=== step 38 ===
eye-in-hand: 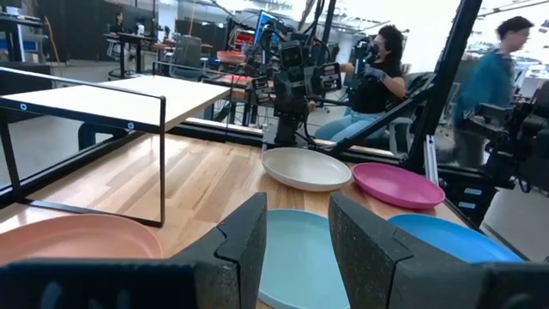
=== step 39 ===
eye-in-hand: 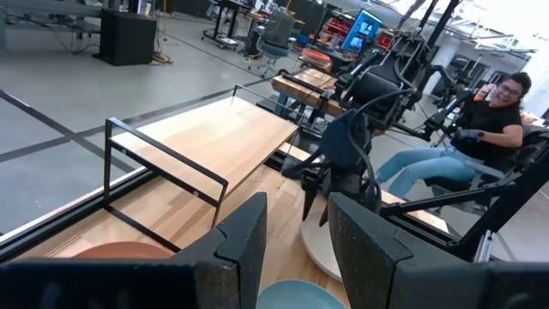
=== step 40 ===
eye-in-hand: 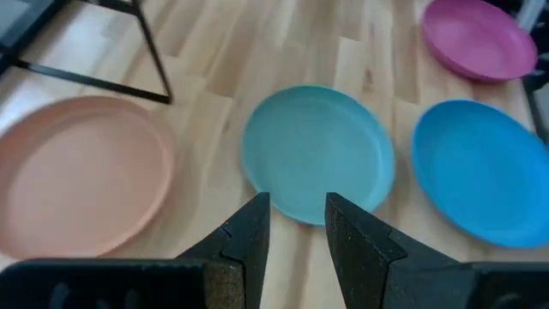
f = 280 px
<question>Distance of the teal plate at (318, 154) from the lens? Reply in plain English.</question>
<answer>Looks like 34.9 centimetres.</answer>
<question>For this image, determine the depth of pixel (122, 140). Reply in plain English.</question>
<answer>It's roughly 32.2 centimetres from the lens.</answer>
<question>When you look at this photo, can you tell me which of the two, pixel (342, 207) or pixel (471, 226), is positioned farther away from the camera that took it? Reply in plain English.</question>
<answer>Pixel (471, 226).</answer>
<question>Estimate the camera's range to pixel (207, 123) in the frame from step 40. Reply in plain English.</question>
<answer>I'd estimate 35.0 centimetres.</answer>
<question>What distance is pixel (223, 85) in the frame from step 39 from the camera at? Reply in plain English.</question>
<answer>Maybe 407.8 centimetres.</answer>
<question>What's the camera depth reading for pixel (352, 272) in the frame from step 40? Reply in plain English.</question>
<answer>The camera is 7.9 centimetres from pixel (352, 272) in the frame from step 40.</answer>
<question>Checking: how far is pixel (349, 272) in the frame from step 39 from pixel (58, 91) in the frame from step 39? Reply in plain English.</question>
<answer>Approximately 309.1 centimetres.</answer>
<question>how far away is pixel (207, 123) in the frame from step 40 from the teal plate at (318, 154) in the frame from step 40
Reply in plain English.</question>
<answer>Straight line: 14.4 centimetres.</answer>
